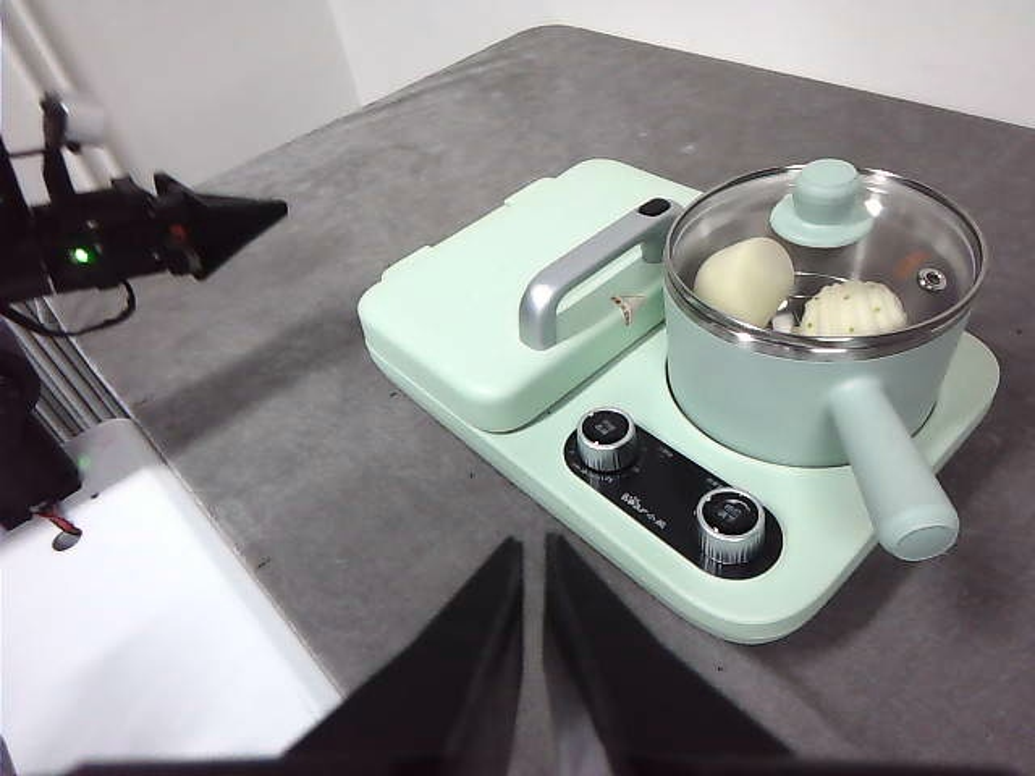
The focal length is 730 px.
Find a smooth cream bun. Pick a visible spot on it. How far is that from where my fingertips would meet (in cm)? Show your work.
Where the fingertips would meet: pixel (536, 560), depth: about 12.3 cm
Smooth cream bun: pixel (744, 280), depth: about 41.4 cm
Ahead = object depth - fingertip depth = 41.4 - 12.3 = 29.1 cm
Right of the fingertips: about 12.1 cm
Down from the fingertips: about -8.9 cm
Distance = sqrt(ahead^2 + right^2 + down^2) = sqrt(29.1^2 + 12.1^2 + (-8.9)^2) = 32.7 cm
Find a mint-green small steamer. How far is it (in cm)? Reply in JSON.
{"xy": [804, 390], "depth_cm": 35.5}
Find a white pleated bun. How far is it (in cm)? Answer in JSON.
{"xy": [849, 309], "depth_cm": 38.0}
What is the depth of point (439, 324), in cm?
47.6
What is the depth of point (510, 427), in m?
0.44
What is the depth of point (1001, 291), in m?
0.55
